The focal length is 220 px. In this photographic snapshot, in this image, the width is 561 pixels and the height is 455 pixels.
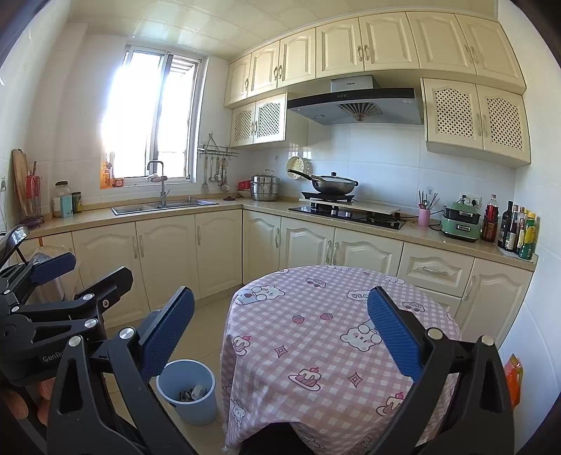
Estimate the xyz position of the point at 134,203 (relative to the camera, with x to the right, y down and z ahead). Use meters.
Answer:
(-1.203, -0.208, 1.507)

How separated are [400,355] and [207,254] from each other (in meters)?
1.575

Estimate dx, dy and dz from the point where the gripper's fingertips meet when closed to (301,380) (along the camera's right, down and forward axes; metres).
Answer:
(0.035, 0.201, 0.145)

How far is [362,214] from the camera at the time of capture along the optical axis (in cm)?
141.3

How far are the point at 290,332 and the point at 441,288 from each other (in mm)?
925

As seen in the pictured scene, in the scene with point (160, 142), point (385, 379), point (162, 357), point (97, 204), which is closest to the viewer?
point (162, 357)

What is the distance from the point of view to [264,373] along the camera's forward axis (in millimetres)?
289

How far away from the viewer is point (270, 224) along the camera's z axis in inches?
61.22

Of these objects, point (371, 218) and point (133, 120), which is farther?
point (133, 120)

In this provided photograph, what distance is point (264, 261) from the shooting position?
1645 millimetres

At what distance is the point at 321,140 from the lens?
5.979ft

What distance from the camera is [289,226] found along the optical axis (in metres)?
1.443

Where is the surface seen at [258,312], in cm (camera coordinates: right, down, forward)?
(-4.6, 19.2, 46.8)

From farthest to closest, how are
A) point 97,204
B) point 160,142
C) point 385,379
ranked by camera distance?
point 160,142 → point 97,204 → point 385,379

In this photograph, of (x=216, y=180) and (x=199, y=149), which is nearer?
(x=199, y=149)

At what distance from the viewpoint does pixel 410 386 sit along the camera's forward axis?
0.752 feet

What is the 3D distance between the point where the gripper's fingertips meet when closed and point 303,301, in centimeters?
42.5

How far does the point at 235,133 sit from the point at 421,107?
1773mm

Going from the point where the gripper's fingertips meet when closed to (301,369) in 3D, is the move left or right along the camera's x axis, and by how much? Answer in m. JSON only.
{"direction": "right", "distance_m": 0.036}

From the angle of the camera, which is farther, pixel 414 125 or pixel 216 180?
pixel 216 180

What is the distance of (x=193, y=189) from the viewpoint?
1955 mm

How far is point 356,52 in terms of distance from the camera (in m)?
1.035

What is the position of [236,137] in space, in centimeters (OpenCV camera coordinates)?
(-44.0, -94.4, 209.0)

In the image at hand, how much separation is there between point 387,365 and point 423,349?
330 millimetres

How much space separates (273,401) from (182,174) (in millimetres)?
2149

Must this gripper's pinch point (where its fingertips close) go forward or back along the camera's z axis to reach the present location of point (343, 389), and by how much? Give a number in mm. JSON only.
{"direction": "forward", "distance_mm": 124}

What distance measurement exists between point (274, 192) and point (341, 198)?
737 mm
